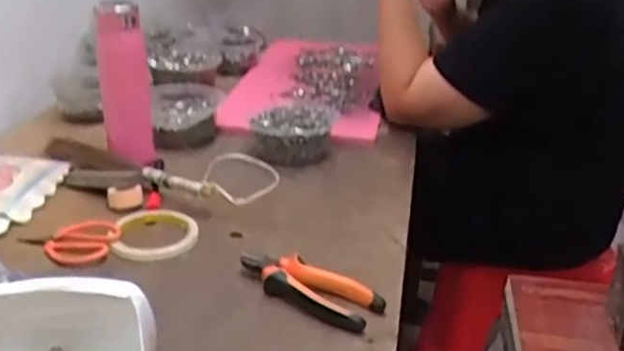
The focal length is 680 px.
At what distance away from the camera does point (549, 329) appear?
0.695m

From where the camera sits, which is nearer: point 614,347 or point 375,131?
point 614,347

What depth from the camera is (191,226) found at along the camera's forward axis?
0.784m

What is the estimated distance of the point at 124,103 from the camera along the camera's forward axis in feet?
3.019

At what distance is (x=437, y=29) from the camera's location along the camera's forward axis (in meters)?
1.410

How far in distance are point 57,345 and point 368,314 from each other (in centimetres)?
27.1

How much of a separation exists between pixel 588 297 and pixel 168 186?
0.498 m

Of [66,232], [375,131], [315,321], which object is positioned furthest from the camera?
[375,131]

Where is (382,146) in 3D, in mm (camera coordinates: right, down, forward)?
(108, -44, 1048)

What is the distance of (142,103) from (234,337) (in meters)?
0.426

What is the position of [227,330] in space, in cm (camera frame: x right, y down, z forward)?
(-7.4, 13.7, 60.7)

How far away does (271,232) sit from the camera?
2.563 feet

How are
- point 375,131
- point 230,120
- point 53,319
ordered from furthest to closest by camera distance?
point 230,120
point 375,131
point 53,319

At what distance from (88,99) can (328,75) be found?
47.3 centimetres

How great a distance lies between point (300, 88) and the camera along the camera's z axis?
4.015 feet

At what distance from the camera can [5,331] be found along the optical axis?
0.547 m

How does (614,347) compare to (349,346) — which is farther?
(614,347)

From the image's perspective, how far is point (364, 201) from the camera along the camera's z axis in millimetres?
853

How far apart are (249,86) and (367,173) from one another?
42.6 centimetres

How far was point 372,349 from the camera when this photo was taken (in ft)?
1.976

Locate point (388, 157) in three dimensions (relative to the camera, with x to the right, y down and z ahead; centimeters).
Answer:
(11.2, -2.7, 100.6)

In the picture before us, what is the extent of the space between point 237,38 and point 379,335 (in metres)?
0.993

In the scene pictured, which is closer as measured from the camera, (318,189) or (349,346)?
(349,346)
